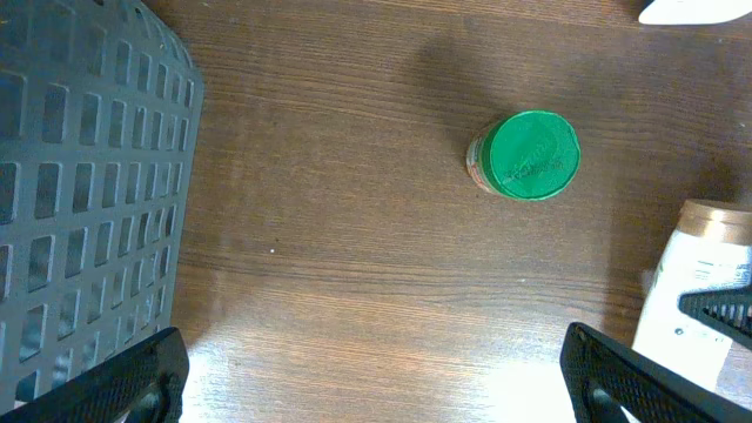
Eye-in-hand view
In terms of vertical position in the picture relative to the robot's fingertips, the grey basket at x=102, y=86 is further up.
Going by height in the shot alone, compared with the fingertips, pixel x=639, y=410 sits lower.
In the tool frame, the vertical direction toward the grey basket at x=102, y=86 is up.
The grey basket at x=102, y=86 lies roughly 21.6 cm from the fingertips.
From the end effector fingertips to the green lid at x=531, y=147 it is 22.8 cm.
